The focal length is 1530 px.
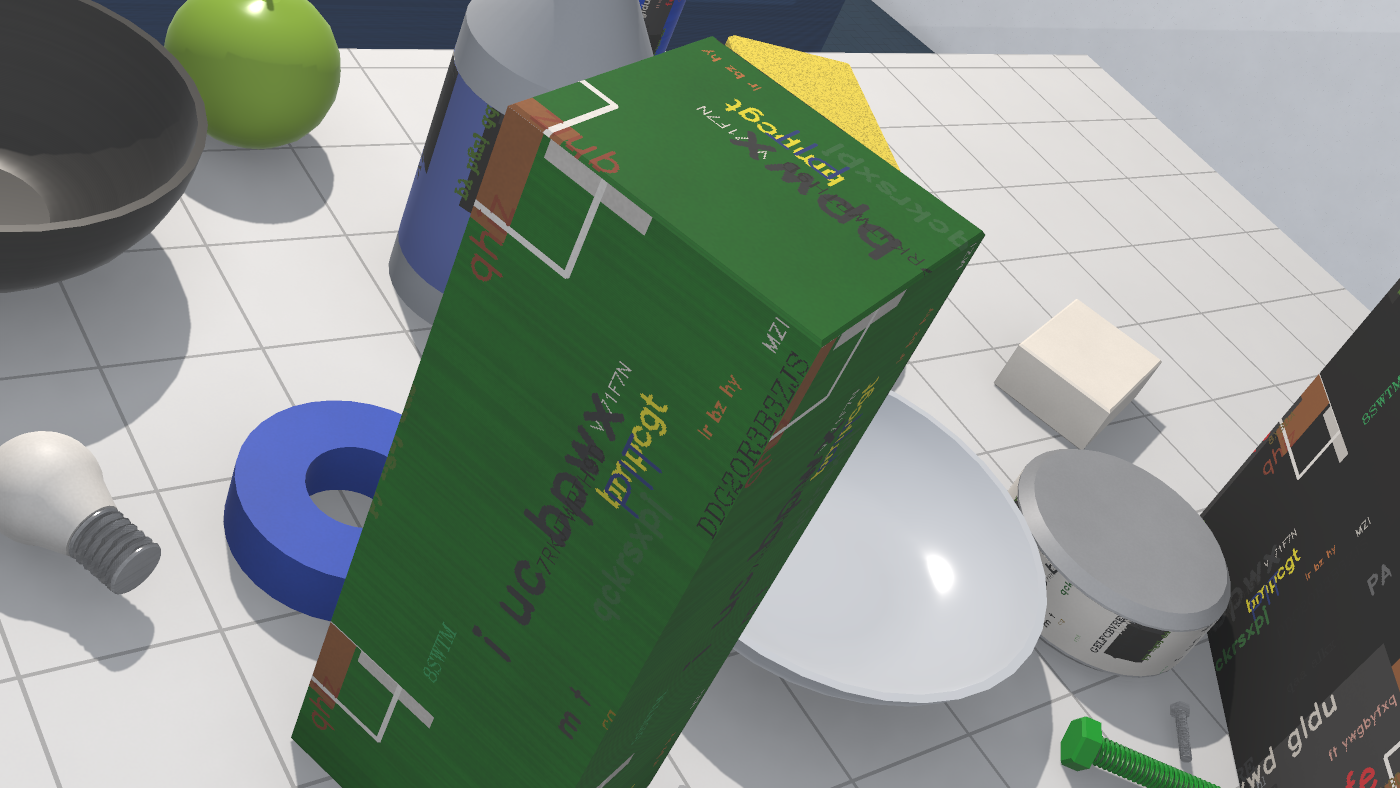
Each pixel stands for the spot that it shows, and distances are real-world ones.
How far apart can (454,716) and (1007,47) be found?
2949mm

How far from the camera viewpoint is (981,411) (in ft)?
2.062

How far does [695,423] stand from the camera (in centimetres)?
28.1

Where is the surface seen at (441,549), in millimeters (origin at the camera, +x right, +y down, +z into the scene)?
(-57, 34, 336)

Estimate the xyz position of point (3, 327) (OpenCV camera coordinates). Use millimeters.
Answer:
(-212, -20, 467)

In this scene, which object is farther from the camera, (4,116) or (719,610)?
(4,116)

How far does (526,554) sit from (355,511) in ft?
0.525

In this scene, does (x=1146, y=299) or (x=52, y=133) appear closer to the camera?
(x=52, y=133)

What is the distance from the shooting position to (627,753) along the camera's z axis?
0.367 metres

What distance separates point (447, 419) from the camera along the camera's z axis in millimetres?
319

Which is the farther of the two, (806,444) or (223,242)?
(223,242)

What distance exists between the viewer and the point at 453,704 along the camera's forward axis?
1.162 ft

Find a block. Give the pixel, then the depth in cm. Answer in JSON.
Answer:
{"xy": [1077, 373], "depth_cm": 63.2}

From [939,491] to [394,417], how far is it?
0.197m

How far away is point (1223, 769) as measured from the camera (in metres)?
0.524

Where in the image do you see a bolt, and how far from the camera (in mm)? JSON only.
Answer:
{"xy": [1182, 729], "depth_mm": 525}

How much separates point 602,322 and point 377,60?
1.342 ft

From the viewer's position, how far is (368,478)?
1.531ft

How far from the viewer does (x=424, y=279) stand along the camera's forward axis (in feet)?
1.749
